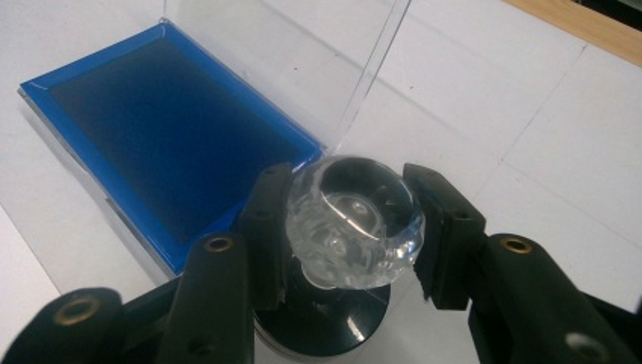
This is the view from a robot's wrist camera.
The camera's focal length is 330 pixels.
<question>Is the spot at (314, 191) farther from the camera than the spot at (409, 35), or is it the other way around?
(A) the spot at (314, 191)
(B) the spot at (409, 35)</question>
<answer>(B) the spot at (409, 35)</answer>
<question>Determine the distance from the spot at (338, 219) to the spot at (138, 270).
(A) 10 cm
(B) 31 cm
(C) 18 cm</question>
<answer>(A) 10 cm</answer>
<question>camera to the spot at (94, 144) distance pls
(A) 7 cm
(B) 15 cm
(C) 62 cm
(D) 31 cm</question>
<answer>(B) 15 cm</answer>
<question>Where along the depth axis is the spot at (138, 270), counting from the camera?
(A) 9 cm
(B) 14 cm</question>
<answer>(B) 14 cm</answer>
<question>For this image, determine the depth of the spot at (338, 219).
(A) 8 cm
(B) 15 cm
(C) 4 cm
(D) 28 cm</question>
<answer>(A) 8 cm</answer>
